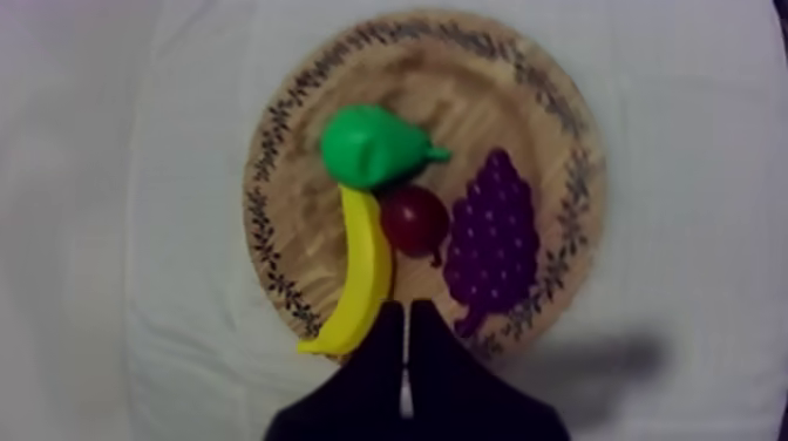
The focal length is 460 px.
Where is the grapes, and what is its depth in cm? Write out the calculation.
Pixel: (493, 241)
Endpoints: (449, 240), (537, 249)
Size in pixels = √((537 − 449)² + (249 − 240)²) = 88 px
Real size ≈ 6.3 cm
Depth = focal length × real size ÷ size in pixels = 460 × 6.3 ÷ 88 = 32.9 cm
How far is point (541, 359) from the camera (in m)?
0.34
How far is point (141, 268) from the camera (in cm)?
50.8
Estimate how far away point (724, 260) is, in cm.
28.3
